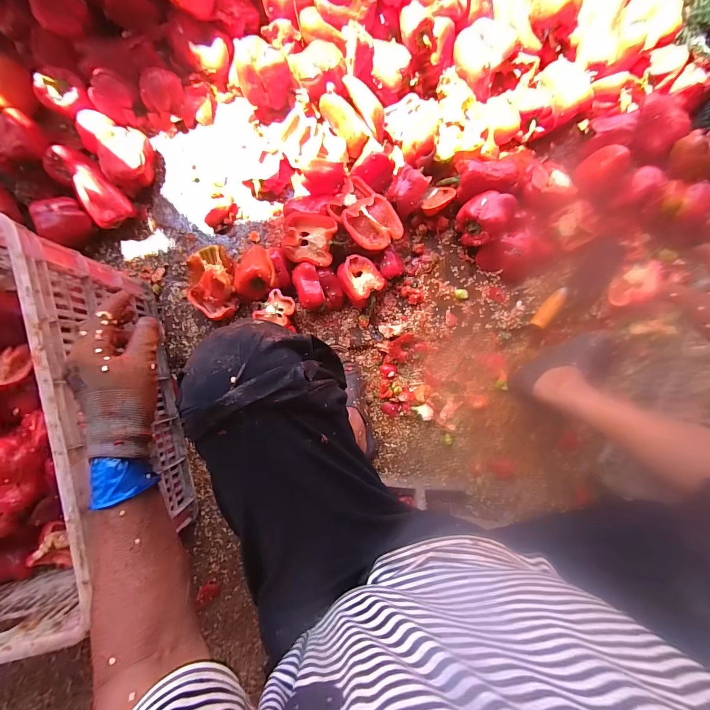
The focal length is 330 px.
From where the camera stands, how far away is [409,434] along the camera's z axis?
26.95 inches

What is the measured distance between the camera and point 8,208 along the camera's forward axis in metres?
0.630

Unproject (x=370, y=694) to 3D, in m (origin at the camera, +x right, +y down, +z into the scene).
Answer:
(0.009, 0.202, 0.199)

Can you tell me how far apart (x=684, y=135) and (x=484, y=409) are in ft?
2.073

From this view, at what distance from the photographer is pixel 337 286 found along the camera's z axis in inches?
25.21

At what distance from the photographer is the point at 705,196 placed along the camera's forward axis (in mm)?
631

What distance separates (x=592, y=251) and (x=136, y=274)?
0.912m

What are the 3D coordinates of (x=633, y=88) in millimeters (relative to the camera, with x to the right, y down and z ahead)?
(552, -528, 663)

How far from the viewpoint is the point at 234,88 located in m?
0.667

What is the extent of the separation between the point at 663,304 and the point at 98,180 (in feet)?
3.586

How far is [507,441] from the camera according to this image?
68.9 centimetres

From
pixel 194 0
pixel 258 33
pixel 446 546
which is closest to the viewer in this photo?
pixel 446 546

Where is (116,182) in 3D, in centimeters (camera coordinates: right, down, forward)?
(-45.0, -32.6, 63.2)

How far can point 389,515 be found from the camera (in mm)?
387

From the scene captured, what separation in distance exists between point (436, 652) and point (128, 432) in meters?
0.295

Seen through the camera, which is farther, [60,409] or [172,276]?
[172,276]

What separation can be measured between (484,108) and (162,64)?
648mm

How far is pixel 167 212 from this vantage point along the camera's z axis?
2.177 feet

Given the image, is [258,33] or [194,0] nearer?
[194,0]

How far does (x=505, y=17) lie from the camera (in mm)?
662

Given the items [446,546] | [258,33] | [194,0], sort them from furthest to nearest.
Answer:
[258,33] → [194,0] → [446,546]

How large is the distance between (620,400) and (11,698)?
4.273ft
